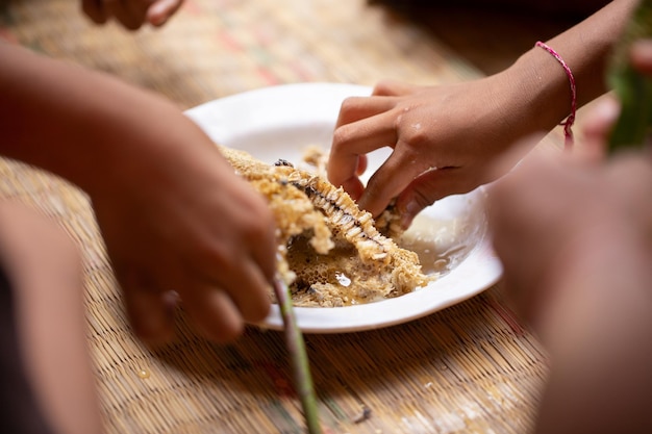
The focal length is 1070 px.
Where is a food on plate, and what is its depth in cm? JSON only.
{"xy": [328, 238], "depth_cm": 60.0}
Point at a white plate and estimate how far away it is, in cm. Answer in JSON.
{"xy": [315, 124], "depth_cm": 74.7}
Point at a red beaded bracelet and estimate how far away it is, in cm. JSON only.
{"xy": [573, 94], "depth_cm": 64.7}
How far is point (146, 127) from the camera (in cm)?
48.9
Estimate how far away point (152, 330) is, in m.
0.493
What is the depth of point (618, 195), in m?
0.462
